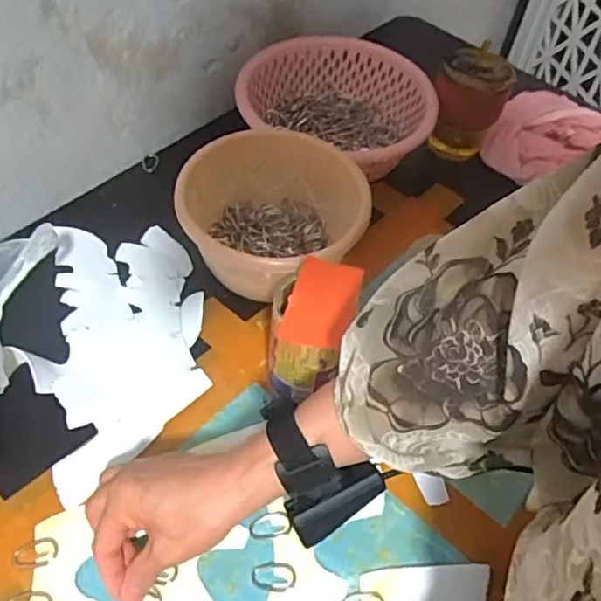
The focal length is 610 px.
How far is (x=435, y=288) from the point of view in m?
0.372

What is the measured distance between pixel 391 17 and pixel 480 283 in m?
0.713

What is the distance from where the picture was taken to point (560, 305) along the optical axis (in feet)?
1.036

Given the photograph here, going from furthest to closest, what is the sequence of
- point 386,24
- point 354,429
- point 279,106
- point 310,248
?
point 386,24
point 279,106
point 310,248
point 354,429

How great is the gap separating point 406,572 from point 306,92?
22.42 inches

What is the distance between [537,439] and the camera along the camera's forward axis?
37.7 cm

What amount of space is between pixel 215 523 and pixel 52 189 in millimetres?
417

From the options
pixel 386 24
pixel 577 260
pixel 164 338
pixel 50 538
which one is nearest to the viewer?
pixel 577 260

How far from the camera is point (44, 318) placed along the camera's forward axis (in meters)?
0.563

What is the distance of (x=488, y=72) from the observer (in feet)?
2.271

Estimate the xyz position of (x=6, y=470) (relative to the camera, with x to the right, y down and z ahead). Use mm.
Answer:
(-234, 135, 484)

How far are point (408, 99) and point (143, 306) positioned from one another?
406 millimetres

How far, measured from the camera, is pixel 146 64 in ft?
2.077

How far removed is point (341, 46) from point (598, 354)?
0.572 m

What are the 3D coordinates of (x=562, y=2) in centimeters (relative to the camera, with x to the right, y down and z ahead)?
(44.6, -50.9, 103.6)

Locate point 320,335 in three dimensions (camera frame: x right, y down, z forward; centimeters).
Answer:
(1.4, 2.6, 44.3)

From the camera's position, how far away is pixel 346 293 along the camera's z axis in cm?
46.6

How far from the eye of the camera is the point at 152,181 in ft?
2.298

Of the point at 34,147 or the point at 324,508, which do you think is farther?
the point at 34,147

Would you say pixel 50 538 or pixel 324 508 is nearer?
pixel 324 508

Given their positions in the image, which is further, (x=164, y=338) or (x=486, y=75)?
(x=486, y=75)

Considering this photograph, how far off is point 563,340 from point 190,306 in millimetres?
360

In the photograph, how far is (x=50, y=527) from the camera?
0.460 m
